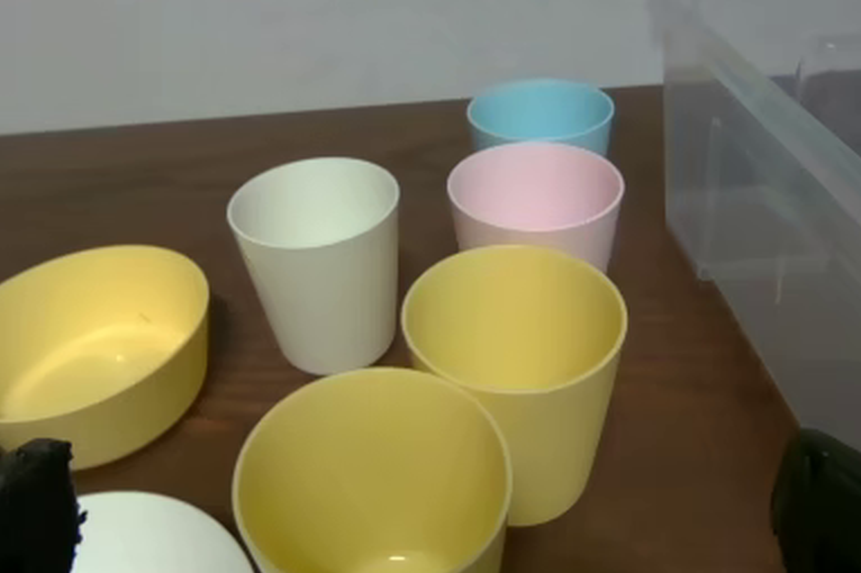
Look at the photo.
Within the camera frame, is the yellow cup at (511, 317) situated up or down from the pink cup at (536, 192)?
down

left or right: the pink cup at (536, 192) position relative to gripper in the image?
right

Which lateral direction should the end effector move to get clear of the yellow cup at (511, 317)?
left

